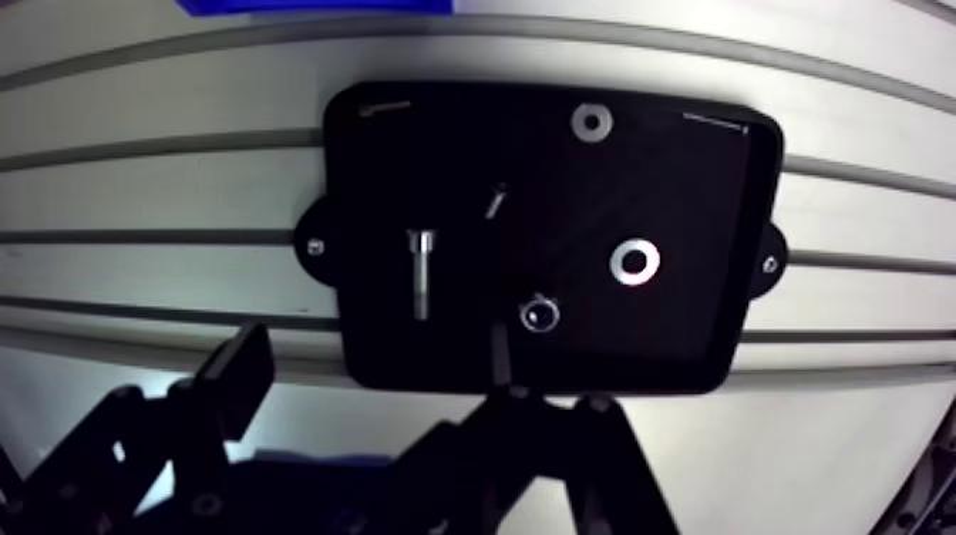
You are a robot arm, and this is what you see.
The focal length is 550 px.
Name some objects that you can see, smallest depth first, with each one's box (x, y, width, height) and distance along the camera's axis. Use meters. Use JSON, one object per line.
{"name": "small metal screw", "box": [191, 492, 32, 26], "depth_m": 0.081}
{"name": "silver washer", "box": [570, 104, 43, 40], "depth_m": 0.220}
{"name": "silver bolt", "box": [408, 231, 27, 89], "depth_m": 0.242}
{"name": "silver washer", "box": [609, 239, 53, 47], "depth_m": 0.248}
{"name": "black tray", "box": [294, 83, 490, 310], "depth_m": 0.249}
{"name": "small metal screw", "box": [307, 239, 19, 17], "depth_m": 0.249}

